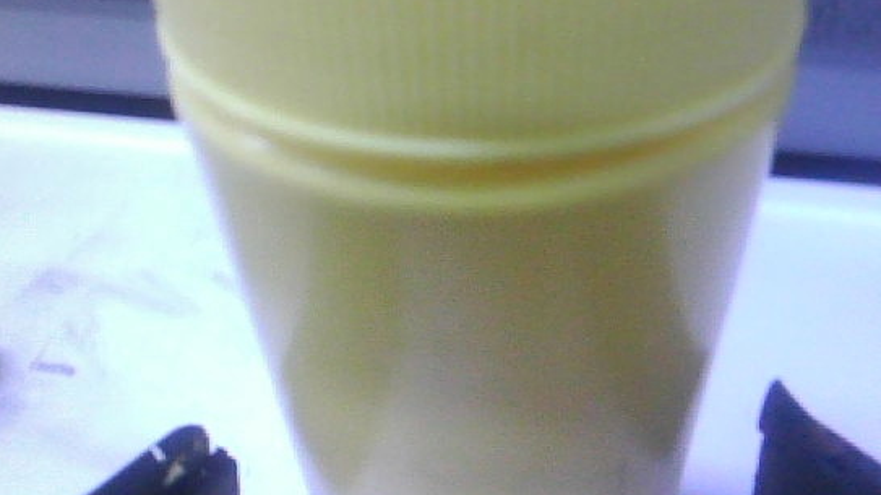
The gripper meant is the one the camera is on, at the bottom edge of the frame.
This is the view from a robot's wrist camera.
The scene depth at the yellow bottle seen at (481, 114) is 3.0 in.
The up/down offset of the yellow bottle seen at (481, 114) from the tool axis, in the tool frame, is 2.2 in up.
